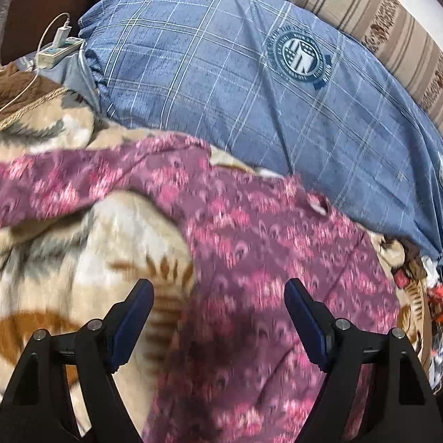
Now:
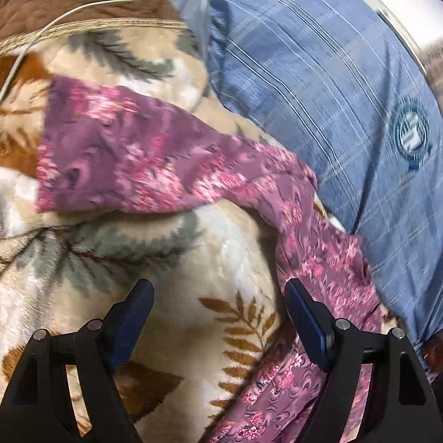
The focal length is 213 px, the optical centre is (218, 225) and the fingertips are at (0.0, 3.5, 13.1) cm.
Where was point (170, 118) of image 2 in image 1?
[58, 158]
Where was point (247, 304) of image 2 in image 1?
[158, 262]
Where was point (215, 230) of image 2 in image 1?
[104, 213]
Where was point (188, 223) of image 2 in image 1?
[90, 216]
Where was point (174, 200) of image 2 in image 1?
[71, 203]
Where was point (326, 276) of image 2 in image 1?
[261, 221]
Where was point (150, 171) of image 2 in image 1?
[55, 192]
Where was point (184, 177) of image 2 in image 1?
[79, 187]
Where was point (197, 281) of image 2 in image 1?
[102, 252]
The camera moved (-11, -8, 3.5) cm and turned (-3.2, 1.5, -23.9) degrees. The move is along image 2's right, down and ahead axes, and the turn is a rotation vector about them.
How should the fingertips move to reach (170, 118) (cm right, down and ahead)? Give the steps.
Match in image 1: (58, 158)
Lens distortion: too large to triangulate
Depth ≈ 14.2 cm
Right of the camera ≈ -3.6 cm
Down from the camera ≈ -8.0 cm
Offset = (right, down, depth) - fingertips = (-3.6, -8.0, 14.2) - (0.0, 3.5, 13.1) = (-3.6, -11.5, 1.1) cm
Between the fingers? no
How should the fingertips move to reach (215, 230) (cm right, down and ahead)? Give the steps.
Match in image 1: (104, 213)
Lens distortion: too large to triangulate
Depth ≈ 17.2 cm
Right of the camera = (x - centre x) × depth / focal length = (215 - 218) × 17.2 / 213 = -0.2 cm
Down from the camera = (y - centre y) × depth / focal length = (230 - 225) × 17.2 / 213 = 0.4 cm
Offset = (right, down, depth) - fingertips = (-0.2, 0.4, 17.2) - (0.0, 3.5, 13.1) = (-0.2, -3.1, 4.1) cm
Between the fingers? no
